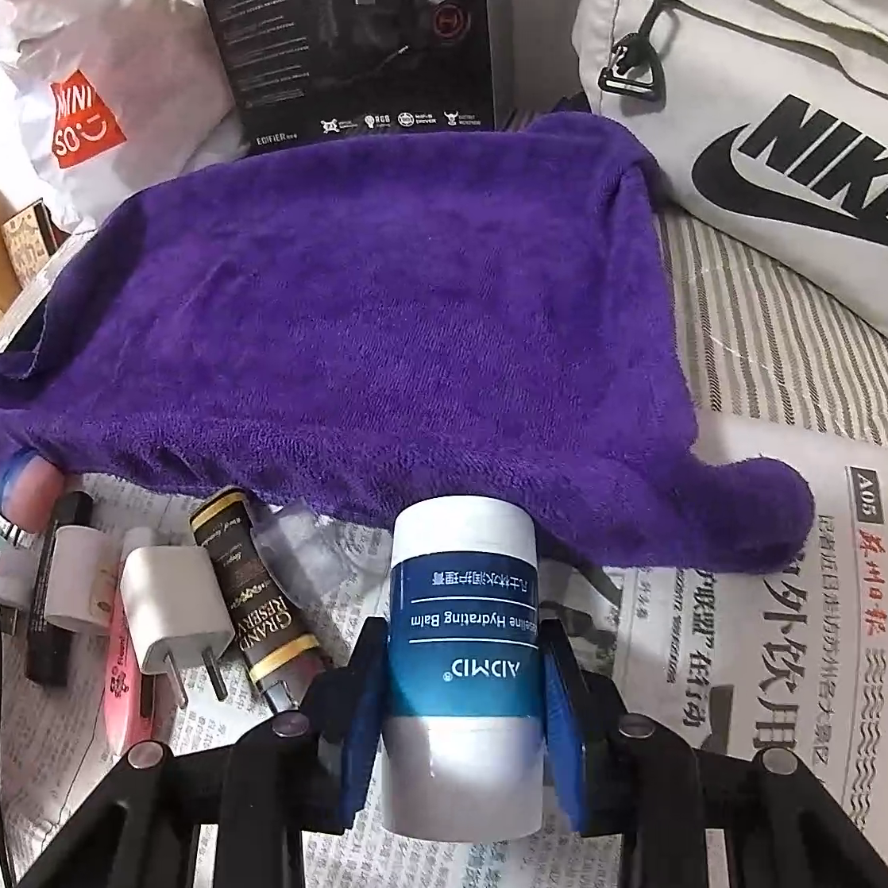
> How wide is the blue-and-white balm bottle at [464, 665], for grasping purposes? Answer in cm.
3.0 cm
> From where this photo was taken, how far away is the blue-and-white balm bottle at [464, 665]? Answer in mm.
89 mm
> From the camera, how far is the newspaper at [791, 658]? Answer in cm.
11.4 cm
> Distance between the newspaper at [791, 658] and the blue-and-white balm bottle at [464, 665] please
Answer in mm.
99 mm
